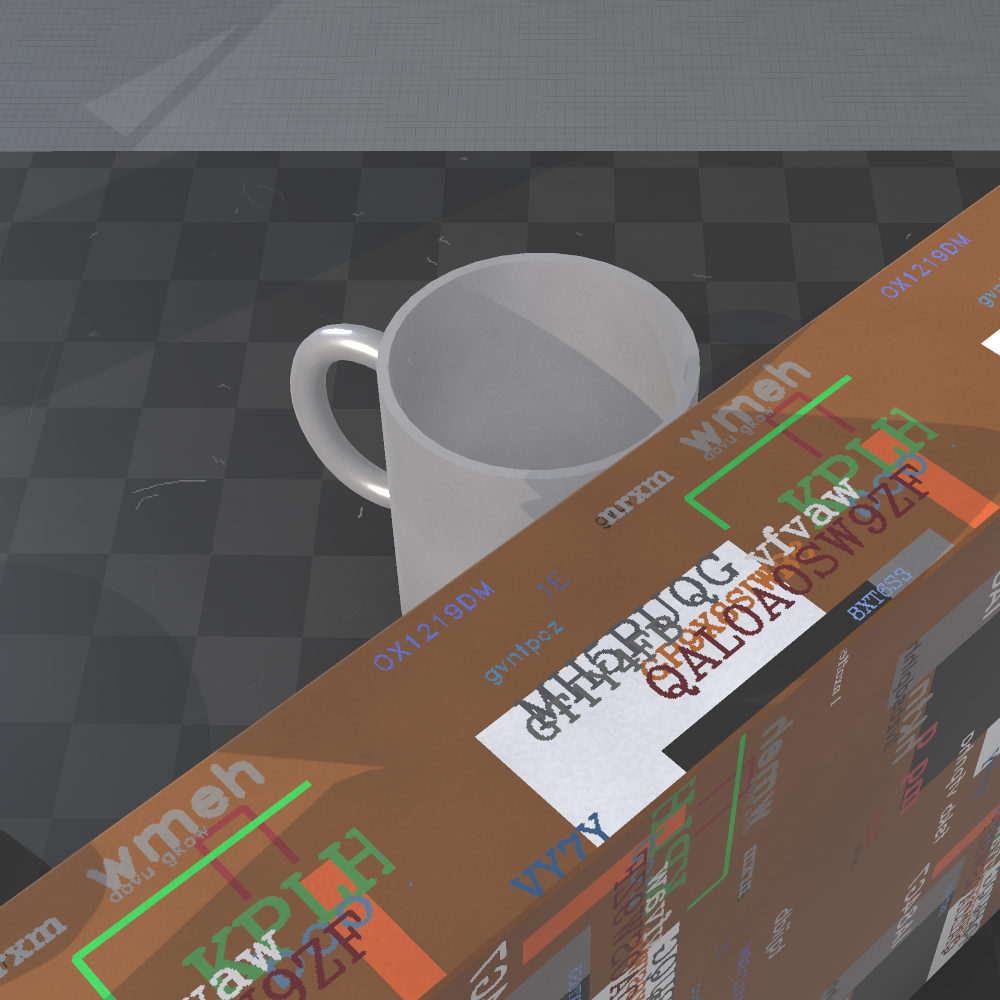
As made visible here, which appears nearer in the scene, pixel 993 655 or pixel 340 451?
pixel 993 655

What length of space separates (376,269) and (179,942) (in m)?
0.412

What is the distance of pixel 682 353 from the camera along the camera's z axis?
0.476 meters

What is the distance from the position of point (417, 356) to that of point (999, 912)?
8.18 inches

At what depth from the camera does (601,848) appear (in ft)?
0.847

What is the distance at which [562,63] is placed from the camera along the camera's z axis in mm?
2179

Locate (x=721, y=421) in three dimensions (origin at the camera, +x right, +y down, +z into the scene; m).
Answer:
(0.037, -0.013, 0.312)

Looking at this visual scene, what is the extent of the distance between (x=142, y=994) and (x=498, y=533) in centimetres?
22.6

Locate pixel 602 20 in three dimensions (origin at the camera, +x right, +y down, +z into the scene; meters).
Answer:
(0.124, -0.578, 2.235)

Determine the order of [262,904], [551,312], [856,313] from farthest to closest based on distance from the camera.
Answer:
[551,312] → [856,313] → [262,904]

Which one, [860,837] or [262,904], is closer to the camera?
[262,904]

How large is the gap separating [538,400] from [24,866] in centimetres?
19.0

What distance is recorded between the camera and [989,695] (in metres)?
0.352

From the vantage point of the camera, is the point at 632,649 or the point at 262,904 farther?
the point at 632,649

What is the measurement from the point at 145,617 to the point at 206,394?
9.1 cm

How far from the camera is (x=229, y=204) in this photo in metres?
0.662

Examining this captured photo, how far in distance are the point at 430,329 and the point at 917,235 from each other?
22.5cm

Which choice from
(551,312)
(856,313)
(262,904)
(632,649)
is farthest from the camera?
(551,312)

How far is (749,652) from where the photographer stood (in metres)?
0.280

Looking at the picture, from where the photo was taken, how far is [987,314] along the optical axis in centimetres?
32.7

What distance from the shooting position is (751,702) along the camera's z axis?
273 mm

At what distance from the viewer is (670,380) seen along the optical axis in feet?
1.618

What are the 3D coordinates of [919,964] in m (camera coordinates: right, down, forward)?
(0.100, 0.110, 0.440)
